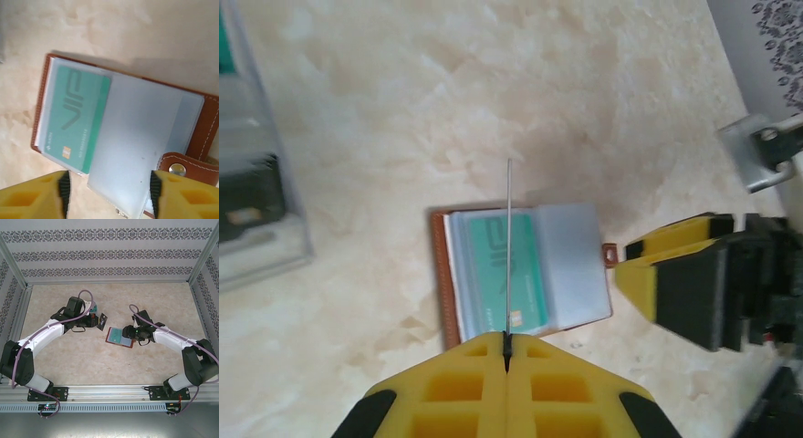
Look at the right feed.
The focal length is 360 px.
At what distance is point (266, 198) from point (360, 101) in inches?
4.01

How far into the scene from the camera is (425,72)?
0.269 m

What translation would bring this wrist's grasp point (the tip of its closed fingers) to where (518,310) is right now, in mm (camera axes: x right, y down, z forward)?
(9, 30, 167)

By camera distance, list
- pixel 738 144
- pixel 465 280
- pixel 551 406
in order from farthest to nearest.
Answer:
pixel 465 280, pixel 738 144, pixel 551 406

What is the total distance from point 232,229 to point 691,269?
0.230 meters

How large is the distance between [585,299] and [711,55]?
461 mm

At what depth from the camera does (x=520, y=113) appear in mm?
311

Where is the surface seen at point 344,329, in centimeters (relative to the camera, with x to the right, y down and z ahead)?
(-9.4, 6.3, 21.0)

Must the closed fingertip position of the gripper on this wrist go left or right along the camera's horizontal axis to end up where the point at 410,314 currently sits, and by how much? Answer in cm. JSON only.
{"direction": "left", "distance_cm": 6.2}

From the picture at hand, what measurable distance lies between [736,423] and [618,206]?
28.3 cm

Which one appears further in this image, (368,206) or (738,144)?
(368,206)

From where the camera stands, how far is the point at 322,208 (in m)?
0.215

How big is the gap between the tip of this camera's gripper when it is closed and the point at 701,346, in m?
0.153

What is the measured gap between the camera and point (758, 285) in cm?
18.3

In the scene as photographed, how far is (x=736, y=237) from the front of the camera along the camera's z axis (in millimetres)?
194

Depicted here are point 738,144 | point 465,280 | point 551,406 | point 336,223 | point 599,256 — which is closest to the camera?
point 551,406

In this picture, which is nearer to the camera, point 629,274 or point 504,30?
point 629,274

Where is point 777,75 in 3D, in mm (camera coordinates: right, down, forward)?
(421, -226, 547)

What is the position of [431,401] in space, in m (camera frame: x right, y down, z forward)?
(-0.014, 0.034, 0.067)

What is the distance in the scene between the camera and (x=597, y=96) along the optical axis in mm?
371

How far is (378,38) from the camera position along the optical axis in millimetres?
254

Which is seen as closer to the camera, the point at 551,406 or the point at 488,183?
the point at 551,406

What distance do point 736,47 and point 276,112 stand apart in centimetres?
66.2

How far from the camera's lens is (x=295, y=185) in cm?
21.0

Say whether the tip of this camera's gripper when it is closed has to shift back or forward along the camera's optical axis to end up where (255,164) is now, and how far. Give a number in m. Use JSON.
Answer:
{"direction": "forward", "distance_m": 0.059}

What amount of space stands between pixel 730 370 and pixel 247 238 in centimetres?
48.2

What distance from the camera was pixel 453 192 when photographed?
264mm
